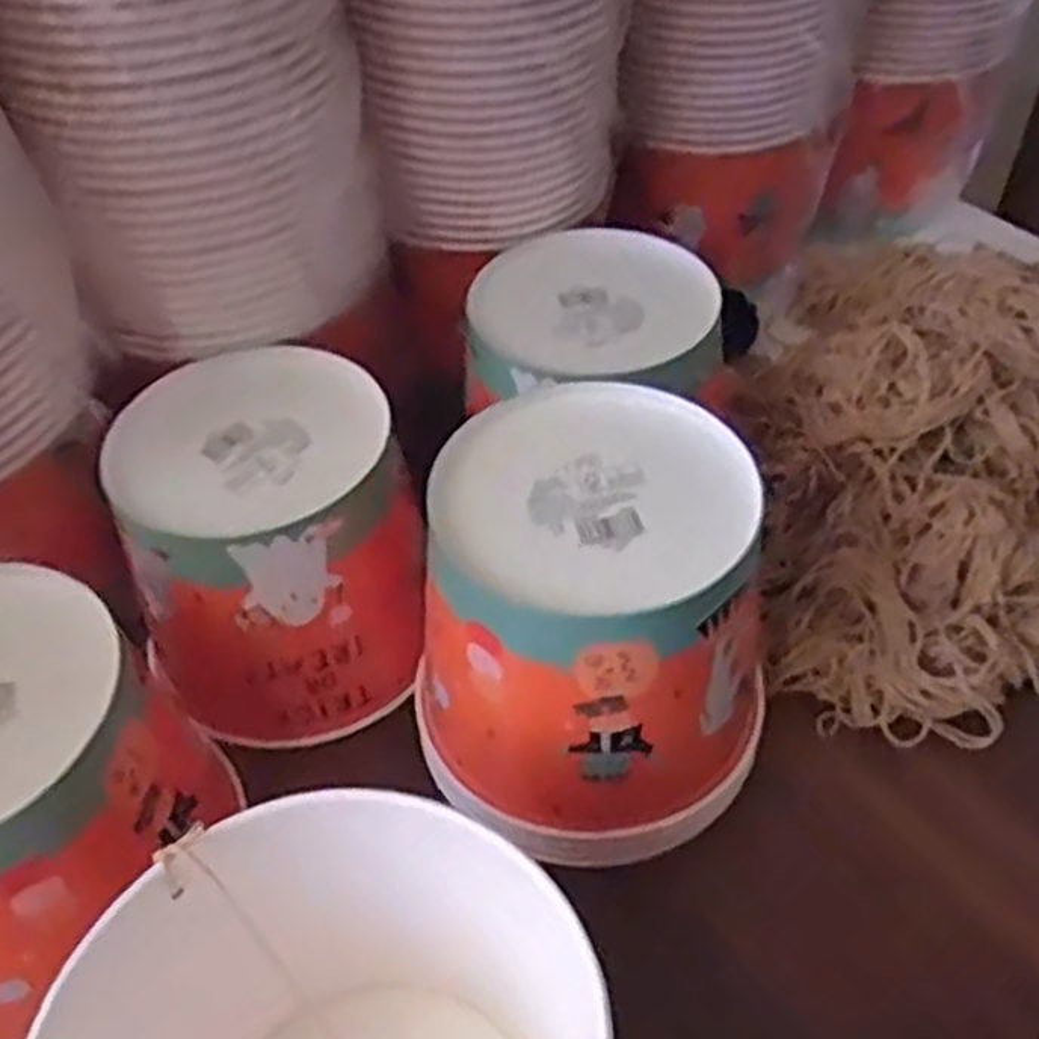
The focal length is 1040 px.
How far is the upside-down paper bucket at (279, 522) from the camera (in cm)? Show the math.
Edge pixels: (267, 346), (264, 748)
Real size ~ 19.9 cm
Size in pixels = sqrt((267 - 264)**2 + (748 - 346)**2) = 402 px
Distance = focal length * real size / size in pixels = 1040 * 19.9 / 402 = 51.5 cm
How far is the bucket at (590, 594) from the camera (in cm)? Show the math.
Edge pixels: (590, 381), (590, 866)
Real size ~ 20.7 cm
Size in pixels = 866 - 381 = 485 px
Distance = focal length * real size / size in pixels = 1040 * 20.7 / 485 = 44.4 cm
